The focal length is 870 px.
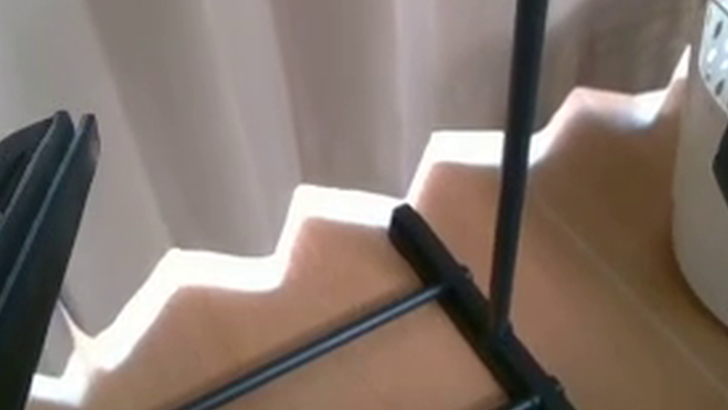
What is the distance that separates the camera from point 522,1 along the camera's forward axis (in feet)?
1.961

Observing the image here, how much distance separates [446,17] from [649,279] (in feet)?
1.233

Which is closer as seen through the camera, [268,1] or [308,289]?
[268,1]

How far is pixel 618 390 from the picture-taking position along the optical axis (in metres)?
0.908

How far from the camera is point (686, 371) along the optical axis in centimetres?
91.8

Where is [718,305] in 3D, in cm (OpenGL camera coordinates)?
(37.2, -10.5, -92.8)

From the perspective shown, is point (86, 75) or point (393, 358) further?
point (393, 358)

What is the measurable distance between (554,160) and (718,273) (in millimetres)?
291

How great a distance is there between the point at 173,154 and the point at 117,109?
0.079 metres

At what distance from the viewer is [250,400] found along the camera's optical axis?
0.921m

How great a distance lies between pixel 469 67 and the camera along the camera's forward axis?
1044 mm

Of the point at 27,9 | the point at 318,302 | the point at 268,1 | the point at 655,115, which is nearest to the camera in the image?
the point at 27,9

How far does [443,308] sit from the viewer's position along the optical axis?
981 mm

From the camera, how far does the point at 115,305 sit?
3.082 ft

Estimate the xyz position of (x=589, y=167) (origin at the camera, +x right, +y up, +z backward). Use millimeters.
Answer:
(287, 48, -1124)

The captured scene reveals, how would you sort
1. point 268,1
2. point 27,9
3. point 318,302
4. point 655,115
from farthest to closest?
point 655,115
point 318,302
point 268,1
point 27,9

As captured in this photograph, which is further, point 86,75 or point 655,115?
point 655,115

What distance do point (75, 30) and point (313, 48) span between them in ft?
0.841

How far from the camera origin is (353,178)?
3.395ft

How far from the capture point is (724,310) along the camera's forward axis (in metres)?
0.929

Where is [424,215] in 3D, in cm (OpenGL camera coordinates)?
(7.4, -1.2, -107.8)

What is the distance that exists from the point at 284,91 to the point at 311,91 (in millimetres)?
29

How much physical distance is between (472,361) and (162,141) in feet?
1.301
